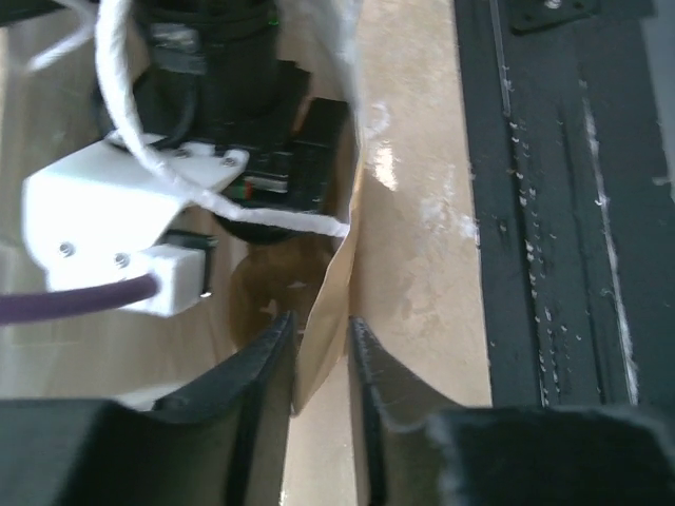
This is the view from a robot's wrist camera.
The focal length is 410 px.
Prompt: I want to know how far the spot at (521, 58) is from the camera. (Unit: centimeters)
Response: Maybe 37.8 cm.

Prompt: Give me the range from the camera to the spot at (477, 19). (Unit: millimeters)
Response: That's 400 mm.

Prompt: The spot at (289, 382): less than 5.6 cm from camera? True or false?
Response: False.

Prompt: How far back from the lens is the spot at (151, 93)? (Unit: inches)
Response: It's roughly 7.2 in from the lens.

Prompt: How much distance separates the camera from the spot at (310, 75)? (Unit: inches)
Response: It's about 8.5 in away.

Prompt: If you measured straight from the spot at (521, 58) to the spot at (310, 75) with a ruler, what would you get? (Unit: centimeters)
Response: Looks like 25.9 cm.

